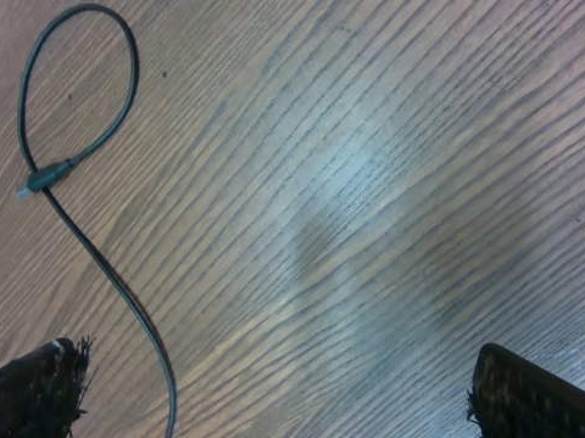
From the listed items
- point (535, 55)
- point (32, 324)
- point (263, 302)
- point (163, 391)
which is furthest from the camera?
point (32, 324)

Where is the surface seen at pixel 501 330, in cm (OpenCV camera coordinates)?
(12.0, 6.4, 22.9)

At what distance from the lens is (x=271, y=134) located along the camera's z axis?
0.26 m

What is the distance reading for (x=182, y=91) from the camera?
10.72 inches

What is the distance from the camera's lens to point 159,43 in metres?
0.28

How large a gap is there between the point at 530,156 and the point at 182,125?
0.22m

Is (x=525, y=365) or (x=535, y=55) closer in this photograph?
(x=525, y=365)

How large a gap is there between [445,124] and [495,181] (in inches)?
1.70

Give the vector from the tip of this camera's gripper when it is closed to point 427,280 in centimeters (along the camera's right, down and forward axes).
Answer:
(8.3, 0.2, 14.3)

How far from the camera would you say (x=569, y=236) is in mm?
218

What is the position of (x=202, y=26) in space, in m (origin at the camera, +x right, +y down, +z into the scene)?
(-0.061, -0.132, 0.266)

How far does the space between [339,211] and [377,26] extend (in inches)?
4.49

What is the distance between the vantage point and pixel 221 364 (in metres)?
0.27

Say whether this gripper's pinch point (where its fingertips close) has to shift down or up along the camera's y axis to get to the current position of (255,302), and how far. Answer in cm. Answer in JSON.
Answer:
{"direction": "down", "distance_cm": 2.2}

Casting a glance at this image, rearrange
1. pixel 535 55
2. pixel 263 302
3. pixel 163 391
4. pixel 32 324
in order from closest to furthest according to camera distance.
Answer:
pixel 535 55, pixel 263 302, pixel 163 391, pixel 32 324

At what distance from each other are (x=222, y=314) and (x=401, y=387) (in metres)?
0.12

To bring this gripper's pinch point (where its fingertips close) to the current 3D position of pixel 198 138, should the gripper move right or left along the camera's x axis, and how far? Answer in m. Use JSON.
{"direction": "left", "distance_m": 0.063}

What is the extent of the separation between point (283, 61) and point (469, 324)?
0.20 m

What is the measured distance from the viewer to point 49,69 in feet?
0.98

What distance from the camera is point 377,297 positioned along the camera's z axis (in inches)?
9.67

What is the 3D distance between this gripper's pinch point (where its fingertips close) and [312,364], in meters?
0.17

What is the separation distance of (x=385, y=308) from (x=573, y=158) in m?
0.13

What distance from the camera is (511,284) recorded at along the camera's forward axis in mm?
226

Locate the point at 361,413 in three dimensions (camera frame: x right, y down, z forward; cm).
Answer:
(4.4, 12.4, 25.2)

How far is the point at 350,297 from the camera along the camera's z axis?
0.25 m

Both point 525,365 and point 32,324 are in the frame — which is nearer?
point 525,365

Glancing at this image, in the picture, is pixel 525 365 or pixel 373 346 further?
pixel 373 346
